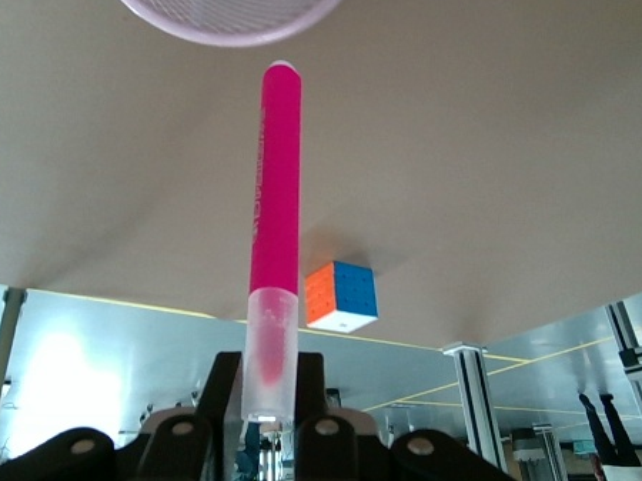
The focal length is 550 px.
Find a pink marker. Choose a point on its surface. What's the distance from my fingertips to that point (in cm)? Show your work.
Where the fingertips would meet: pixel (267, 385), depth ≈ 16.4 cm
Pink marker: pixel (271, 354), depth ≈ 14.0 cm
Forward = object depth - fingertip depth = 14.0 - 16.4 = -2.4 cm
Right of the fingertips ≈ 0.3 cm
Down from the fingertips ≈ -1.7 cm
Distance = √(forward² + right² + down²) = √((-2.4)² + 0.3² + (-1.7)²) = 3.0 cm
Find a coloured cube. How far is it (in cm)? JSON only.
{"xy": [341, 299], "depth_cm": 61.7}
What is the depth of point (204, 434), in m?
0.116
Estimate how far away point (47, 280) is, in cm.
63.7
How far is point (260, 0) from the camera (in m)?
0.221
